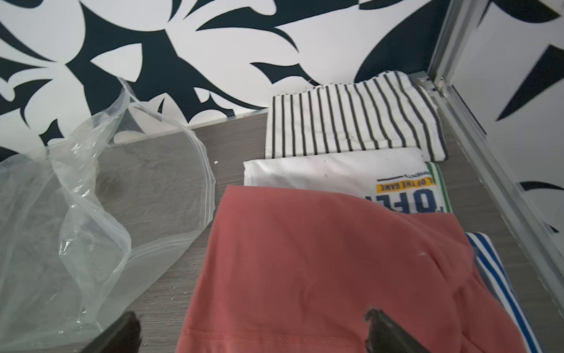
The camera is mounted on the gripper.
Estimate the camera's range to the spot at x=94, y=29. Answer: ~392 millimeters.
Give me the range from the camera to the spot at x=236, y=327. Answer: ~176 millimeters.
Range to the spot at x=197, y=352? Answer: ~168 millimeters.
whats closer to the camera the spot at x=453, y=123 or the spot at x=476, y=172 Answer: The spot at x=476, y=172.
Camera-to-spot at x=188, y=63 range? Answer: ~449 millimeters.
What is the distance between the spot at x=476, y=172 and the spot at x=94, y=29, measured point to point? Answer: ~636 millimeters.
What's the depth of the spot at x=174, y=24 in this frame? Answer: ~398 millimeters.
